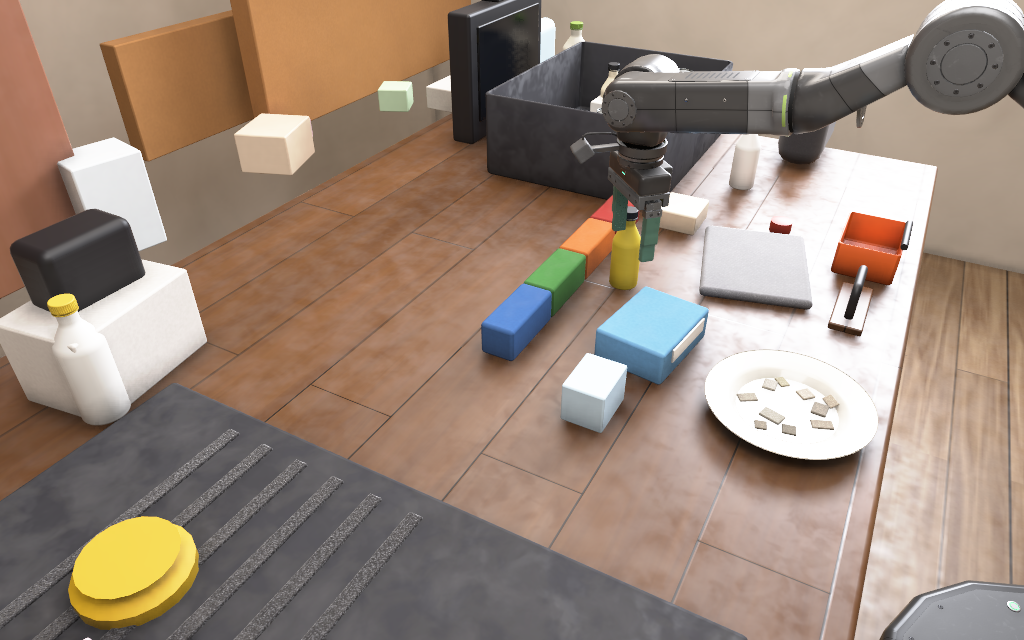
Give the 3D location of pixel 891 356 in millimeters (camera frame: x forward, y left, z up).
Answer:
(1085, -563, -54)

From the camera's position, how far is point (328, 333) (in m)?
1.134

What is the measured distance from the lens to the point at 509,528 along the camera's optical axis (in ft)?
2.702

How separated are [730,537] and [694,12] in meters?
2.498

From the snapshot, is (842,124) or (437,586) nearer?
(437,586)

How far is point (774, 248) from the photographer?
1.319 m

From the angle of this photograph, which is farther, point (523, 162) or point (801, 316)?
point (523, 162)

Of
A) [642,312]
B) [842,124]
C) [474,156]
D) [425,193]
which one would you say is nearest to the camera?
[642,312]

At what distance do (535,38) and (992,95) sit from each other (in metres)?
1.367

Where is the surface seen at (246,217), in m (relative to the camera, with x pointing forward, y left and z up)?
(2.739, 0.995, 0.384)

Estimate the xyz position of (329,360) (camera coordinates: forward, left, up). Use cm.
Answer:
(107.7, 26.9, -6.0)

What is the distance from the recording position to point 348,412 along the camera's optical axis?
984 mm

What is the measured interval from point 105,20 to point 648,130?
6.132 feet

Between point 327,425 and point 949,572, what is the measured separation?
57.75 inches

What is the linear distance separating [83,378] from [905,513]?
1.774 meters

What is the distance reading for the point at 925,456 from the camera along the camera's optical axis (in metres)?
1.941

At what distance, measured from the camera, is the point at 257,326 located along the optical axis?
3.770 feet

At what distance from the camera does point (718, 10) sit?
276.7cm

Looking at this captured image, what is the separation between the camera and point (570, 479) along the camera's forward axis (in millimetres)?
884

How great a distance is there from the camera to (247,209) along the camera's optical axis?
2732 mm

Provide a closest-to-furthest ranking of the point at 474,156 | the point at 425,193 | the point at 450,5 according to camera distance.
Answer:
the point at 425,193 → the point at 474,156 → the point at 450,5

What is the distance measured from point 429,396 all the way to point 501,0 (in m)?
1.115

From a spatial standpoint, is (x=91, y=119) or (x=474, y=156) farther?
(x=91, y=119)
